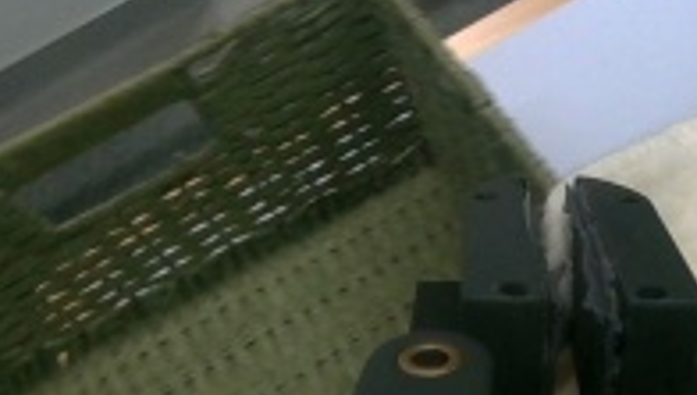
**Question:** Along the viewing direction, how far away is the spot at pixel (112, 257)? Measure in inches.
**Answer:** ~15.0 inches

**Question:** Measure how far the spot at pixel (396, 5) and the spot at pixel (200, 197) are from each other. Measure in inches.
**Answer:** ~5.3 inches

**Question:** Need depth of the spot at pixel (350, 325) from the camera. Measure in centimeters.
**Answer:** ~35.5 centimeters

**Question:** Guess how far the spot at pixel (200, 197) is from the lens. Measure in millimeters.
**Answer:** ~376 millimeters

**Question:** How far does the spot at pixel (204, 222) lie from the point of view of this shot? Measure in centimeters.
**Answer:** ~38.7 centimeters

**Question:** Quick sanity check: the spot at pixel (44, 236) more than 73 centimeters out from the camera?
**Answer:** no

